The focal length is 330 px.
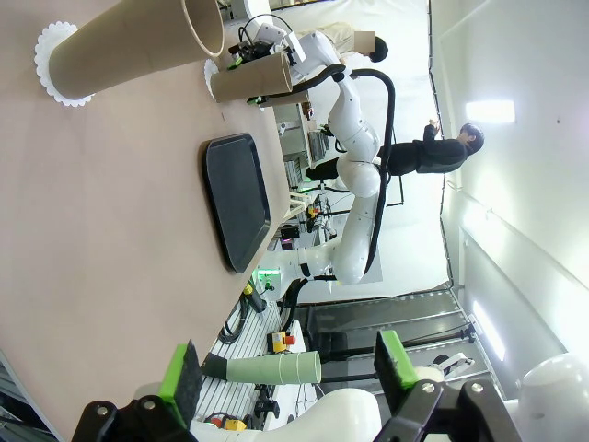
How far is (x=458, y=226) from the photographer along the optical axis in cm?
333.1

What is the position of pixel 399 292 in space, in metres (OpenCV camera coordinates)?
(1.265, 0.728, 3.610)

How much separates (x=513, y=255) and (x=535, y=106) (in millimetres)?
1237

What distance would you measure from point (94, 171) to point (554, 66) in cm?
234.7

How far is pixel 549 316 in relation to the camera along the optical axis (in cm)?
185.3

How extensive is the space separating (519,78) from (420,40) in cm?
111.9

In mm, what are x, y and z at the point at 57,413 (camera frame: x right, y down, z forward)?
(-185, 148, 191)

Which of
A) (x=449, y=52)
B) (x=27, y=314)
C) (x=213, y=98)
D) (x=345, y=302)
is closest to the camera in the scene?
(x=27, y=314)

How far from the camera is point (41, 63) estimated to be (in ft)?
0.696

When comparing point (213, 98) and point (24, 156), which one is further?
point (213, 98)

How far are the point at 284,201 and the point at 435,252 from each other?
274.5 centimetres

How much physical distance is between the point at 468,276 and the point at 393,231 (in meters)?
1.078

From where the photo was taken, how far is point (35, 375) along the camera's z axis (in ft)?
0.600

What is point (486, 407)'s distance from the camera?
7.9 cm

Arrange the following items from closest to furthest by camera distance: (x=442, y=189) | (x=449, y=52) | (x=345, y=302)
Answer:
(x=449, y=52)
(x=442, y=189)
(x=345, y=302)

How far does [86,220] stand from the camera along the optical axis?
0.276m

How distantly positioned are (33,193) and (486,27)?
2.961m

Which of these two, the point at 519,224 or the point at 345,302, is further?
the point at 345,302

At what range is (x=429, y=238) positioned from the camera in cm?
336.7

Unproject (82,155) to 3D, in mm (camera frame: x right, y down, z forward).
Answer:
(-199, -71, 276)

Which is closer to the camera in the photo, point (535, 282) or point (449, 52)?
point (535, 282)

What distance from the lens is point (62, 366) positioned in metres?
0.212

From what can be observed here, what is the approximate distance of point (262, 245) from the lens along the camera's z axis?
869 millimetres
